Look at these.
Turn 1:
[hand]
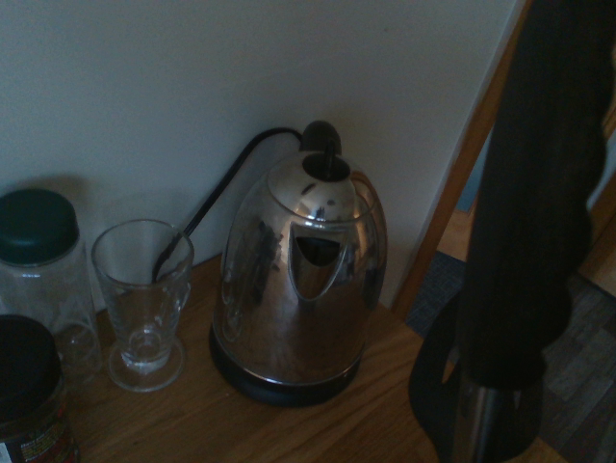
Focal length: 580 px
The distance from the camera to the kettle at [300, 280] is 42.7 cm.
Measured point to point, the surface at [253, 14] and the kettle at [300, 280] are 20.9 cm apart.
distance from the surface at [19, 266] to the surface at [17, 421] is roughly 9.4 cm
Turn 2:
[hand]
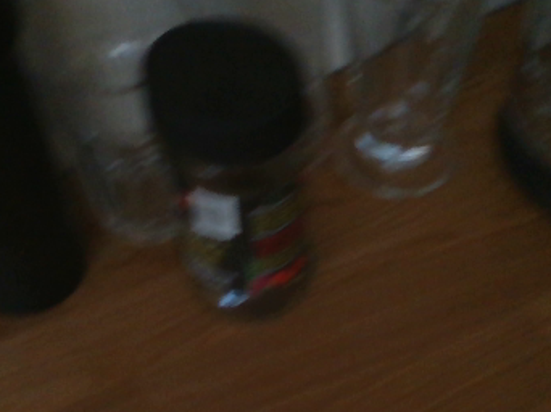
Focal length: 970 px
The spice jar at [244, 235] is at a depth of 40.9 cm.
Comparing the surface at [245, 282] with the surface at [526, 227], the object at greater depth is the surface at [526, 227].
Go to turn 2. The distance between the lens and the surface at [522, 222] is 53.1 cm.
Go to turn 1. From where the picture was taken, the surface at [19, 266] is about 36.7 cm away.
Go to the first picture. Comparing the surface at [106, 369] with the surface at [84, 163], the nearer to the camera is the surface at [84, 163].
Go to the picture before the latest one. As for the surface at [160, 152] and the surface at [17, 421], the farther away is the surface at [160, 152].
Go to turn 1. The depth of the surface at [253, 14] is 45.4 cm.
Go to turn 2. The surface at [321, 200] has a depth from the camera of 53.6 cm.
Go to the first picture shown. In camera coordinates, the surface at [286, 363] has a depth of 48.5 cm.
